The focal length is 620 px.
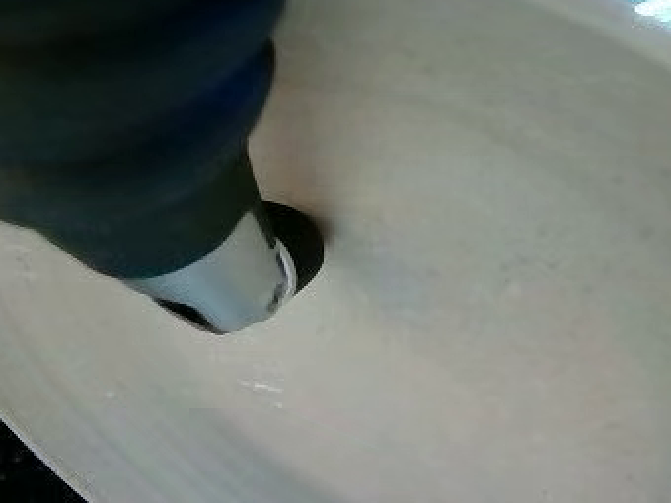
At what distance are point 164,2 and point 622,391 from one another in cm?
8.9

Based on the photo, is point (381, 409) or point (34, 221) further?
point (381, 409)

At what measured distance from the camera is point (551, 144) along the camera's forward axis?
0.072 meters

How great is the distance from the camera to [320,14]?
6.7 centimetres

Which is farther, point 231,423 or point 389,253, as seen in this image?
point 231,423

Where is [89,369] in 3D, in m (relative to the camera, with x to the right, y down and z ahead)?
(-0.062, 0.030, 0.159)

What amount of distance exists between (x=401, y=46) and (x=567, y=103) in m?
0.018

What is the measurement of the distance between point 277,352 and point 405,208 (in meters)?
0.058

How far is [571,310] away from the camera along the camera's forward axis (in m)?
0.095

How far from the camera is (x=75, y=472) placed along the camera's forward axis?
0.614ft

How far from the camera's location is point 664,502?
0.359 feet

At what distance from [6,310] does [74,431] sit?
0.048m

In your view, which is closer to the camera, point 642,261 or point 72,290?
point 642,261

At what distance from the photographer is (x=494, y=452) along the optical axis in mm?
130

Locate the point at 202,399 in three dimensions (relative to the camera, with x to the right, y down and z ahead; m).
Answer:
(-0.035, 0.039, 0.165)

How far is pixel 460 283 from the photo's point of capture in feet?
0.341

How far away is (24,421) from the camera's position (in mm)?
175

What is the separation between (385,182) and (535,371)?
0.045m

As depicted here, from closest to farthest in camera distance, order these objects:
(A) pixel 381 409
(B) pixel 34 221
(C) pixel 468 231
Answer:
1. (B) pixel 34 221
2. (C) pixel 468 231
3. (A) pixel 381 409

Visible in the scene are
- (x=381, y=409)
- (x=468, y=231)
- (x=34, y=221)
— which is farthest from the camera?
(x=381, y=409)

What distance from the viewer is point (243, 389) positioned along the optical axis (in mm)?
157

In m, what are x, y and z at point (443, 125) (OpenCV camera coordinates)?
(0.013, -0.016, 0.078)

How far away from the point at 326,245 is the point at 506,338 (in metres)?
0.036
